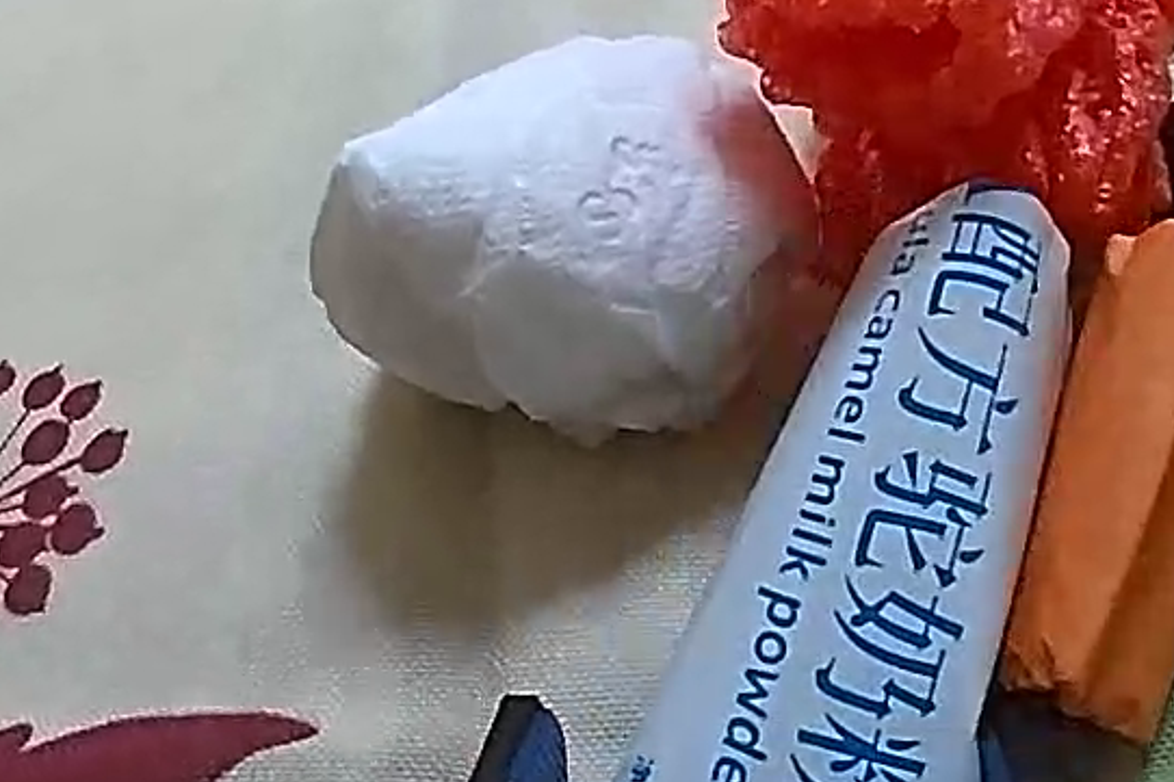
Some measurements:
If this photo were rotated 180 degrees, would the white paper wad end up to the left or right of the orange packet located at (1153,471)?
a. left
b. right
b
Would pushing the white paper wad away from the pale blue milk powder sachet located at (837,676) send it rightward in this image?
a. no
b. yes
a
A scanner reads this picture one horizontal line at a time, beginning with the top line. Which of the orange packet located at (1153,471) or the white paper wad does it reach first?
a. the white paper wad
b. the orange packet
a
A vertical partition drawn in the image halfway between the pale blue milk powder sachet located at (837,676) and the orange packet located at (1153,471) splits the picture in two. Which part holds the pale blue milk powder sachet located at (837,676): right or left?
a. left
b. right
a
